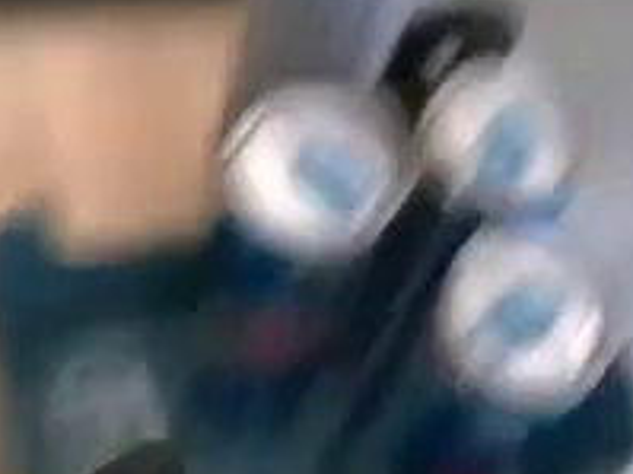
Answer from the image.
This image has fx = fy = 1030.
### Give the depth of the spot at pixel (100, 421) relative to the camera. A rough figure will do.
The spot at pixel (100, 421) sits about 38 cm away.

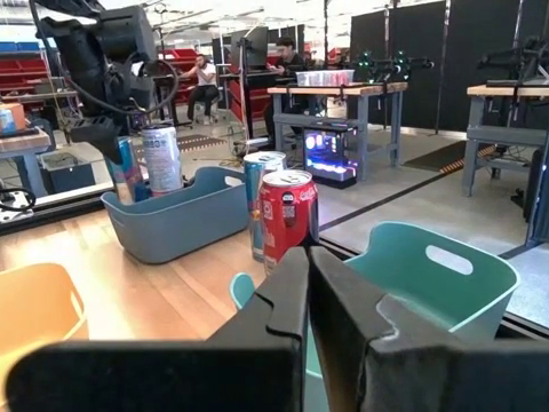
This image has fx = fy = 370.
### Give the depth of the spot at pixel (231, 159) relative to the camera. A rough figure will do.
The spot at pixel (231, 159) sits about 447 cm away.

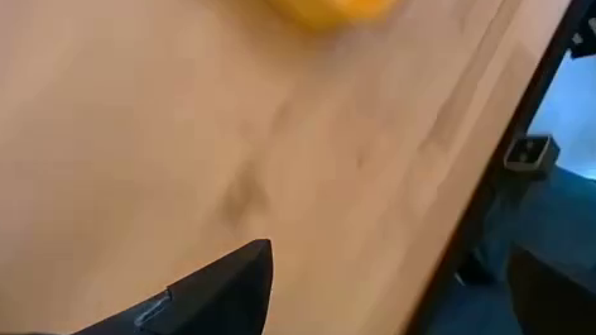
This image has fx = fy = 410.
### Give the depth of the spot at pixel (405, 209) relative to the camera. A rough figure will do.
The spot at pixel (405, 209) sits about 42 cm away.

